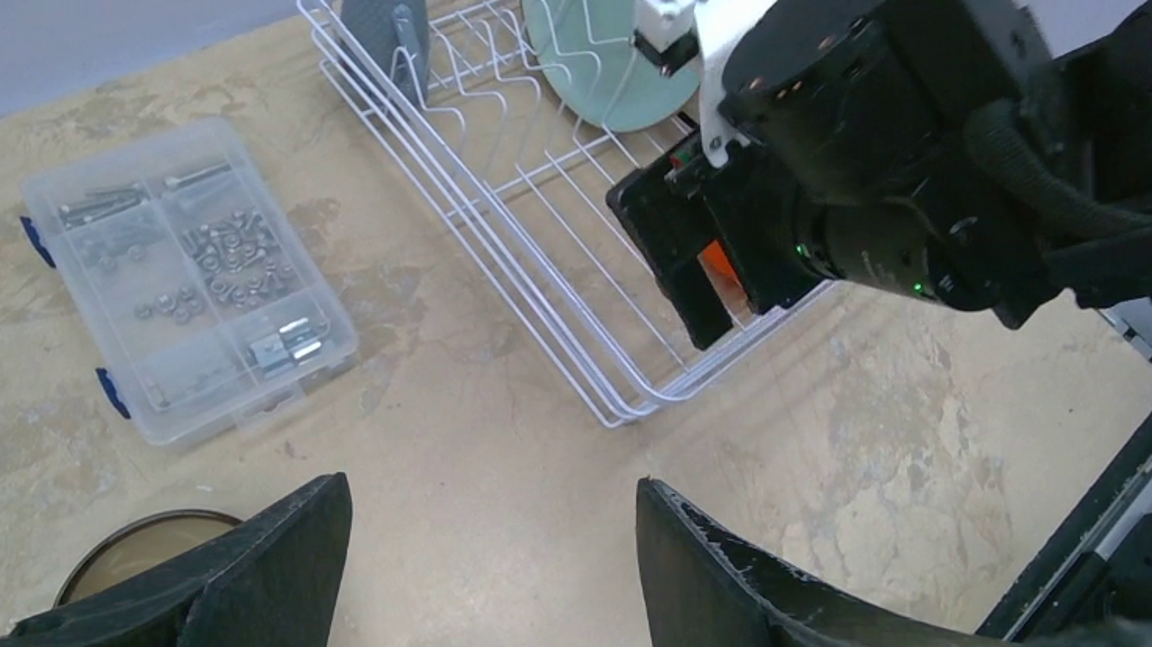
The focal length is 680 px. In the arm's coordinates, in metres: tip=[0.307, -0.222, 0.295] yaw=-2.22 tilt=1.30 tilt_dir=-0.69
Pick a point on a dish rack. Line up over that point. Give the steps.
Dish rack: pixel (513, 168)
Spot straight below the gripper: (435, 627)
Error right in the picture: about 0.040 m
Error up in the picture: about 0.349 m
Picture right, in the arm's axes = (cos(yaw), sin(yaw)) = (cos(-2.22), sin(-2.22)) = (-0.605, -0.797)
Picture up, in the arm's axes = (-sin(yaw), cos(yaw)) = (0.797, -0.605)
Move = error right * picture right + error up * picture up = 0.040 * (-0.605, -0.797) + 0.349 * (0.797, -0.605) = (0.254, -0.243) m
Goal = tip + move = (0.307, -0.222) + (0.254, -0.243) = (0.561, -0.465) m
Length of the move = sqrt(0.254^2 + (-0.243)^2) = 0.352 m
Lined up before moving (within 0.02 m)? 0.352 >= 0.02, so no
